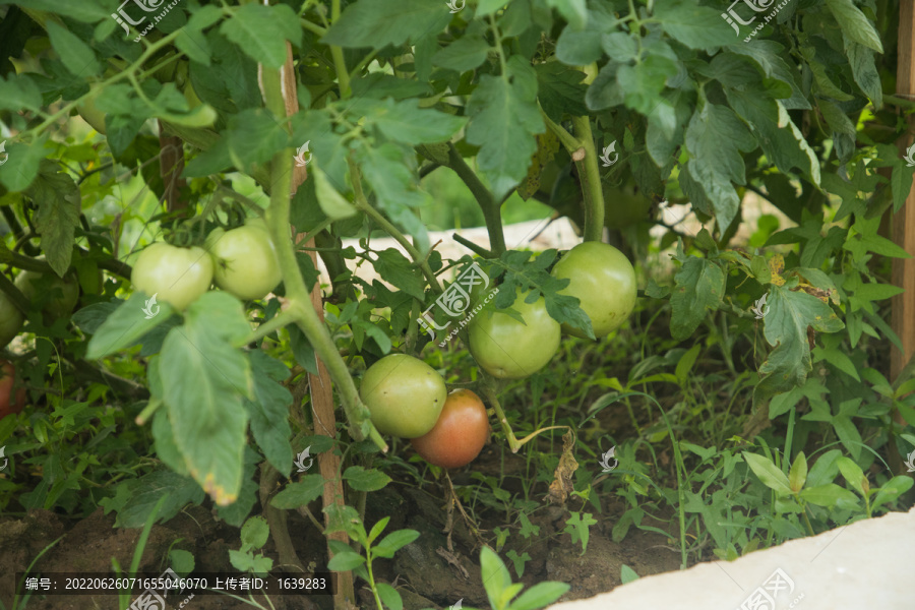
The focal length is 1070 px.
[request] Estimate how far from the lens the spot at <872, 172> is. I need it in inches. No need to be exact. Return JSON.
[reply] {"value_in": 40}
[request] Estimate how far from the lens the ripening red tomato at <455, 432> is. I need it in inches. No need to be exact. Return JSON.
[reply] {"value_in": 34}
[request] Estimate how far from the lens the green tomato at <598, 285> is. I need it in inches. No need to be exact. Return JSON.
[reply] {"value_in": 34}
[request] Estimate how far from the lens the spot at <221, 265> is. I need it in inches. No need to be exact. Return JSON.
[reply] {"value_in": 28}
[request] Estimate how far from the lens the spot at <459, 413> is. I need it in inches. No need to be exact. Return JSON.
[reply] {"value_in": 34}
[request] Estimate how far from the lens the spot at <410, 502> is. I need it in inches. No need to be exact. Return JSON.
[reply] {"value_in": 39}
